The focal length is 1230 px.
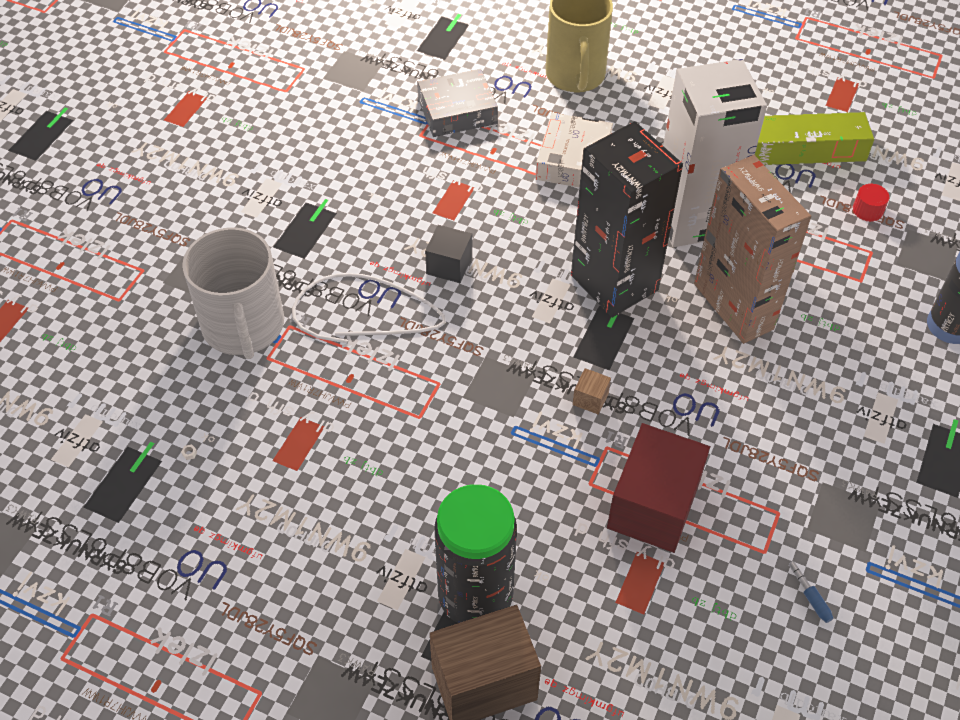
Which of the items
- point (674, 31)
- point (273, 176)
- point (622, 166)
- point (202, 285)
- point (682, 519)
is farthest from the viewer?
point (674, 31)

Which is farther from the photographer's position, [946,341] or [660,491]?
[946,341]

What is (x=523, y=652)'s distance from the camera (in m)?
1.023

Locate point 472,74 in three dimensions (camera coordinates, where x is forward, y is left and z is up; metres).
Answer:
(1.509, 0.009, 0.350)

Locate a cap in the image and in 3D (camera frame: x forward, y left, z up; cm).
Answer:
(870, 202), at (139.1, -44.2, 17.8)

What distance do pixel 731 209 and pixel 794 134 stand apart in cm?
27.4

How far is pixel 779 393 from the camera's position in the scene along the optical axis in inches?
50.05

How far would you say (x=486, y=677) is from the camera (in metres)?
1.011

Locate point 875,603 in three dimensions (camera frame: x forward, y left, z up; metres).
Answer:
(1.136, -0.365, -0.225)

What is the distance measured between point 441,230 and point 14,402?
0.480 meters

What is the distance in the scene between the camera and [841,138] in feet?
4.708

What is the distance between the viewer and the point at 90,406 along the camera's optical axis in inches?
49.55

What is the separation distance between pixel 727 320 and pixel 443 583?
0.452m

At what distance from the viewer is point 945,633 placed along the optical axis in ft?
3.671

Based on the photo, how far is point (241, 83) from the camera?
154.0 centimetres

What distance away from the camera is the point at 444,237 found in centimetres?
134.0

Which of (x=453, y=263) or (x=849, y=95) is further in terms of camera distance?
(x=849, y=95)

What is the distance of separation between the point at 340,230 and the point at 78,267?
0.959 ft
